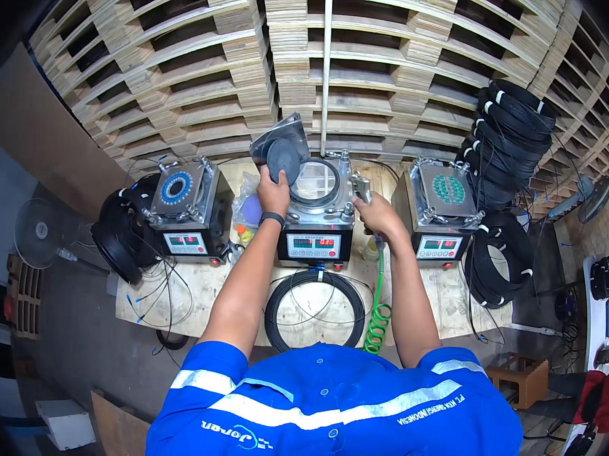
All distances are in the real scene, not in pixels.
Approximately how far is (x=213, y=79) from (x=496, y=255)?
55.57 inches

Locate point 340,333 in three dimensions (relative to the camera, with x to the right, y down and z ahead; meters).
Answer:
(0.117, 0.346, 0.711)

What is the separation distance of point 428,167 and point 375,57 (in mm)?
408

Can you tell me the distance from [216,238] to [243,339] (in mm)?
642

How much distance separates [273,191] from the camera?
1.733 feet

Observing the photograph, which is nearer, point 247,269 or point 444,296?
point 247,269

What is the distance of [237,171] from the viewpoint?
39.46 inches

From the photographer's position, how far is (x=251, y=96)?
81.4 centimetres

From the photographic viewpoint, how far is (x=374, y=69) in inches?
30.26

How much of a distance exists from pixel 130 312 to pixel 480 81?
1.765 meters

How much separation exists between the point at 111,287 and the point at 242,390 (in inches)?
88.62

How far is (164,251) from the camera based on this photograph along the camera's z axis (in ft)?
2.429

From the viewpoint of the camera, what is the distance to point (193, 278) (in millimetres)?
821

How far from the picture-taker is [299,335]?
71.9 cm

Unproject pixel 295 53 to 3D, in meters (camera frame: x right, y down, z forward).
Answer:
(-0.035, -0.579, 0.619)

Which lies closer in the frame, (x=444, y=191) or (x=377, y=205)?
(x=377, y=205)

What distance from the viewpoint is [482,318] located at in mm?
671

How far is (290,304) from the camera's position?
75.9 centimetres

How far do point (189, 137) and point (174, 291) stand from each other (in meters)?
0.739

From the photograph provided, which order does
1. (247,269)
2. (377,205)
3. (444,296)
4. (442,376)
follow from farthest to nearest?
(444,296) → (377,205) → (247,269) → (442,376)

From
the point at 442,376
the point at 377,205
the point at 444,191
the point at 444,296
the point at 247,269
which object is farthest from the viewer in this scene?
the point at 444,296

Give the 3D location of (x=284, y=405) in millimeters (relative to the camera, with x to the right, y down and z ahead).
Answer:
(-24, 200, 209)

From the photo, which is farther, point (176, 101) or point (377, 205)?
point (176, 101)
